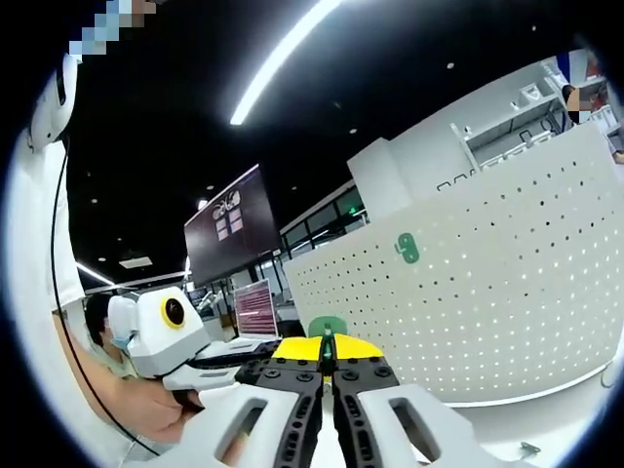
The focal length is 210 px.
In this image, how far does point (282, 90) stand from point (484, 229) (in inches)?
84.29

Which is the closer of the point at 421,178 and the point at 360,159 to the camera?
the point at 421,178

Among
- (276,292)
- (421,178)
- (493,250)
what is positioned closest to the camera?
(493,250)

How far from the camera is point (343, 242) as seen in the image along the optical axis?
37.1 cm

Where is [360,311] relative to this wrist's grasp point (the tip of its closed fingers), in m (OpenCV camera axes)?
(0.057, 0.077, 0.237)

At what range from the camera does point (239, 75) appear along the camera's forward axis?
125.9 centimetres

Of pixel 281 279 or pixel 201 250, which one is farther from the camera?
pixel 281 279

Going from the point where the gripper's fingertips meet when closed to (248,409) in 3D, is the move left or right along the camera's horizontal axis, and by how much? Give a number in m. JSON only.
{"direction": "left", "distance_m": 0.035}

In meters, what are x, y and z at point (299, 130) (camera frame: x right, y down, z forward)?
(-0.295, -1.371, 2.295)

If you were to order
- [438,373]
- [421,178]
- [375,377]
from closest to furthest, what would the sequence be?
1. [375,377]
2. [438,373]
3. [421,178]

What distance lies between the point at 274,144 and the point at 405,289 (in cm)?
261.7

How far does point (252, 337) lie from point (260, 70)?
1.742 meters

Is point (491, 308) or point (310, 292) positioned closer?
point (491, 308)

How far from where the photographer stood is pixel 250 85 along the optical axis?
47.75 inches

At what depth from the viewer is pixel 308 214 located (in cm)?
474.0

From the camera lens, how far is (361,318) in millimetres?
364

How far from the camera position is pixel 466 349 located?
22.0 cm

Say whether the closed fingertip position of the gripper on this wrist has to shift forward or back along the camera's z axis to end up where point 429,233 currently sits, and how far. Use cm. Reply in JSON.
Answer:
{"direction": "forward", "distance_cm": 12.8}

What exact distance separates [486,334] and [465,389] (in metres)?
0.118

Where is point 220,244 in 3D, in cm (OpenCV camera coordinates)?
(-43.2, 1.6, 79.3)

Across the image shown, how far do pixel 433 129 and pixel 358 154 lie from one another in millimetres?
1230

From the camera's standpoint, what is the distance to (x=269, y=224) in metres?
0.675

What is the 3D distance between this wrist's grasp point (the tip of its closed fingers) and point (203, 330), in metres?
0.129

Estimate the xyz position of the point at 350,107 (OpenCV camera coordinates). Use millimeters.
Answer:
(324, -1597, 2099)

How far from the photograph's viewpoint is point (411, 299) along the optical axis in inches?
11.27

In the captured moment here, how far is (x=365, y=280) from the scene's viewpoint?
13.66 inches

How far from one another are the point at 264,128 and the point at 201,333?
8.037 ft
